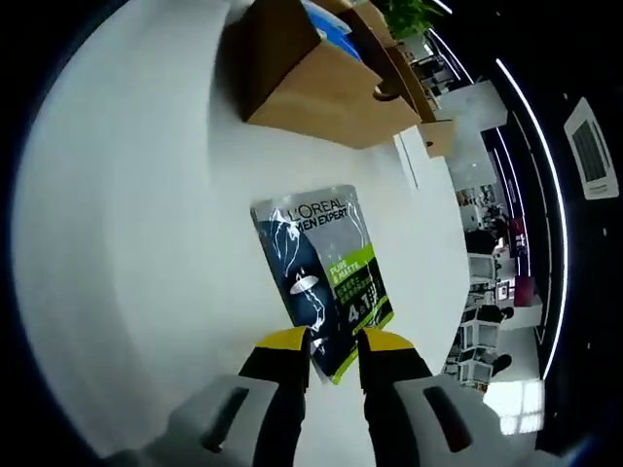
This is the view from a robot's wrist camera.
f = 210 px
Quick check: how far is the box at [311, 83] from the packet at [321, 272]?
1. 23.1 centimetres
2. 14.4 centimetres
2
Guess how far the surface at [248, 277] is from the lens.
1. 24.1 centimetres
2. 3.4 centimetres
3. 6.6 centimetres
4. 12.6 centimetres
4
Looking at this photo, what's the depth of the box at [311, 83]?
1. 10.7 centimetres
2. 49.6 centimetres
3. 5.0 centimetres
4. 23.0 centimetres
1
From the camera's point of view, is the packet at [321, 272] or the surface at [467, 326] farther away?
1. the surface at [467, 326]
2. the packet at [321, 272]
1
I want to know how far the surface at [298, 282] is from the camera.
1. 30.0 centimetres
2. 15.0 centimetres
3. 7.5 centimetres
2
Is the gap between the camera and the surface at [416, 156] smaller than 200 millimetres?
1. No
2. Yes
1
